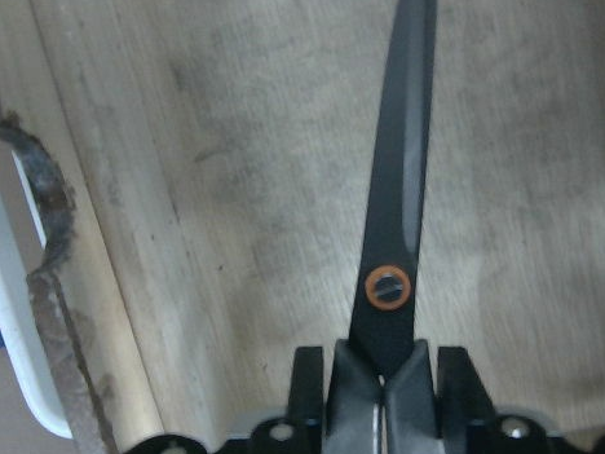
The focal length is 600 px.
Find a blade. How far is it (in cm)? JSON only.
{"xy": [379, 333], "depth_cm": 13.3}
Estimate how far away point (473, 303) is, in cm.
21.9
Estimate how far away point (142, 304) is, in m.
0.201
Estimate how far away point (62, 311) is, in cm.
16.8
